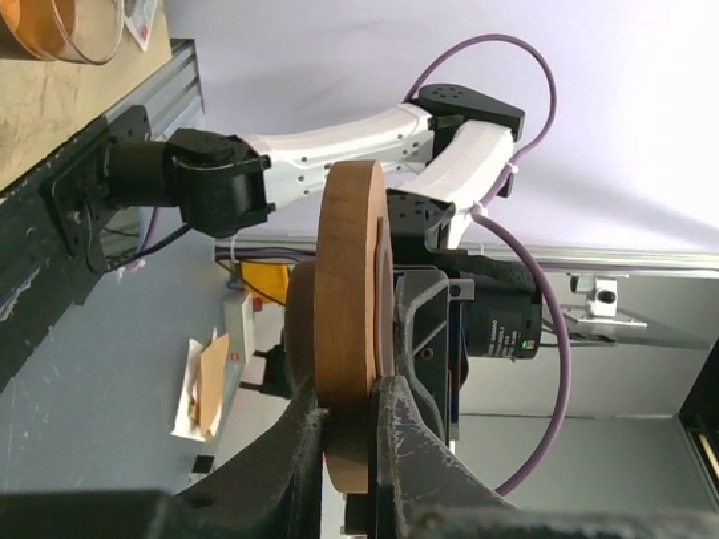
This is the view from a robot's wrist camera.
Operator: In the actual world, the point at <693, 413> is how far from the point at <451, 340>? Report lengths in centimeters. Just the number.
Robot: 368.1
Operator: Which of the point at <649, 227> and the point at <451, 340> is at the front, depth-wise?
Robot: point at <451, 340>
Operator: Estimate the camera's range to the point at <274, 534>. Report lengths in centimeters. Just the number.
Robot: 6.5
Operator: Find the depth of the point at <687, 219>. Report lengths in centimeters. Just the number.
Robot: 85.1
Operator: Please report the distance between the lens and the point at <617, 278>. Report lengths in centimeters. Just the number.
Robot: 90.3
